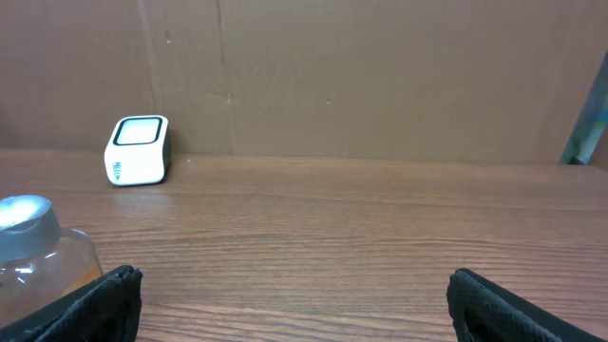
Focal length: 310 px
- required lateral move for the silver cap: left
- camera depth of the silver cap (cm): 16.5
